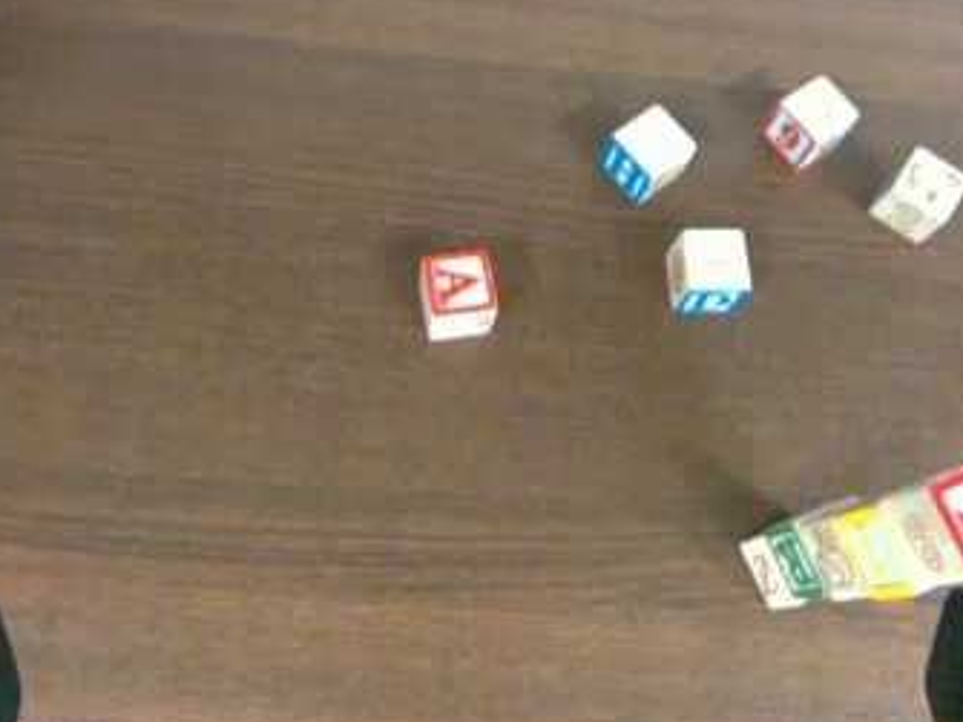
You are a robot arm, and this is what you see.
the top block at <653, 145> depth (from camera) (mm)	454
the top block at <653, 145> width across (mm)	40
